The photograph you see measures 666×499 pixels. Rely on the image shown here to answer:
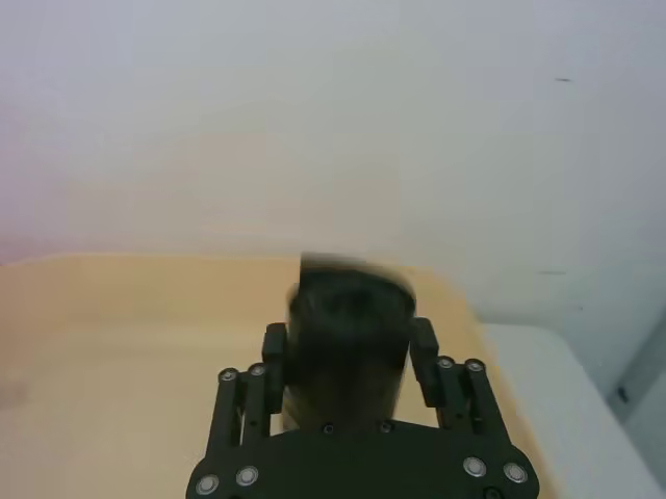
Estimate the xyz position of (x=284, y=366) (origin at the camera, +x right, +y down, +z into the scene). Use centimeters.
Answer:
(-1.9, 4.4, 15.4)

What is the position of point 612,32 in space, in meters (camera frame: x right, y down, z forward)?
(0.199, -0.156, 0.290)

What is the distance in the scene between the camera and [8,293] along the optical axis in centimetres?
30.5

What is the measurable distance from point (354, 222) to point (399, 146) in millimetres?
84

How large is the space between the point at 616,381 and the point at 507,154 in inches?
12.62

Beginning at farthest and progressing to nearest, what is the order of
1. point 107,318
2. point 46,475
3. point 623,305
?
point 623,305, point 107,318, point 46,475

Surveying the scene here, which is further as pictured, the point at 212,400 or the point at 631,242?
the point at 631,242

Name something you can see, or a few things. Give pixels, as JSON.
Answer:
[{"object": "garbage bag", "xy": [349, 312]}]

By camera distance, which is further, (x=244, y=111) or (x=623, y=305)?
(x=623, y=305)

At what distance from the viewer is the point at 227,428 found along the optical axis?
0.419 ft

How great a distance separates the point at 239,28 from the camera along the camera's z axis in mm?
293

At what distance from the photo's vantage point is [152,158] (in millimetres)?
347

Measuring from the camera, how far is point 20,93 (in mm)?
315

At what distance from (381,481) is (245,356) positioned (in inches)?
10.28

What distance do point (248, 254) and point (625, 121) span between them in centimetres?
34.5

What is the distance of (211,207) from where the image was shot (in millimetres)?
374

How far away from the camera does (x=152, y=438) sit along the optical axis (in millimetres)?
279

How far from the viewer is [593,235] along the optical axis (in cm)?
39.0
